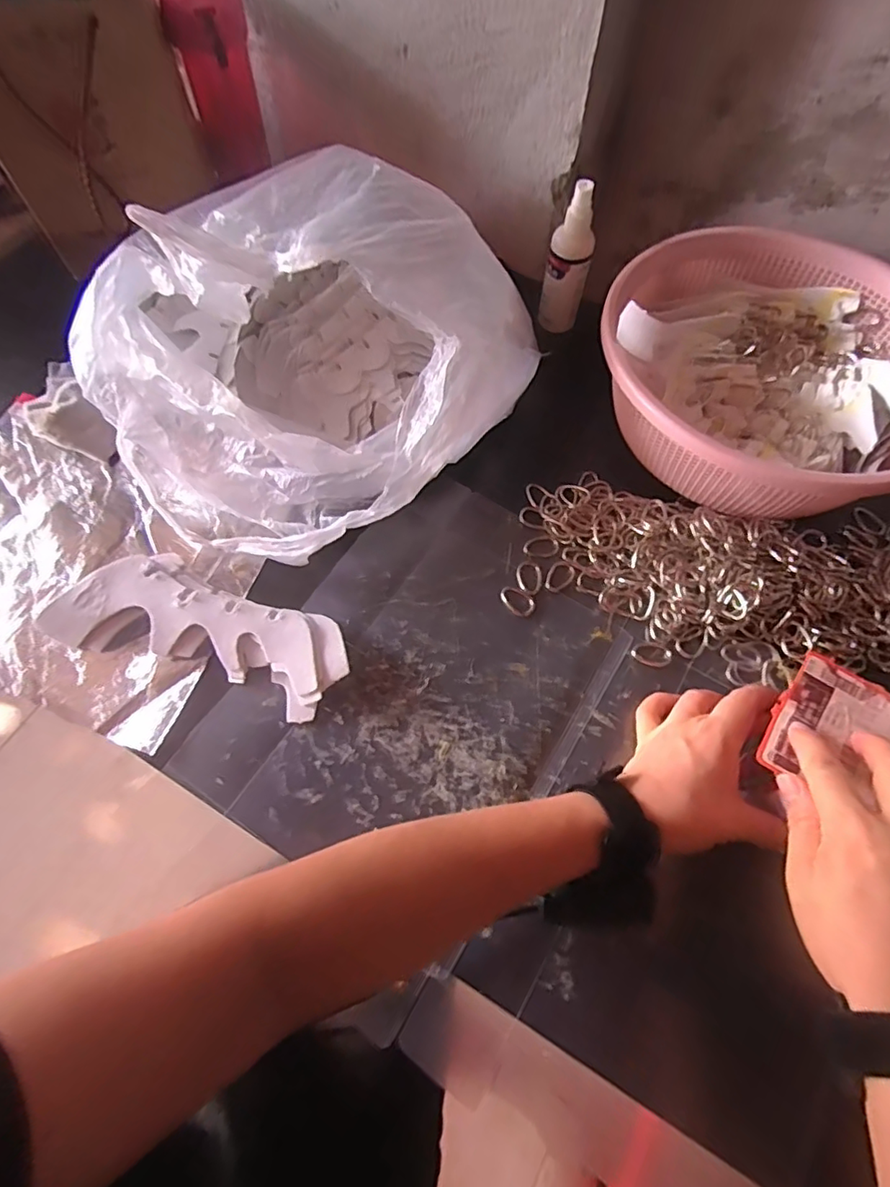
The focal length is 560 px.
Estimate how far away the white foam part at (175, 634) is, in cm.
42.0
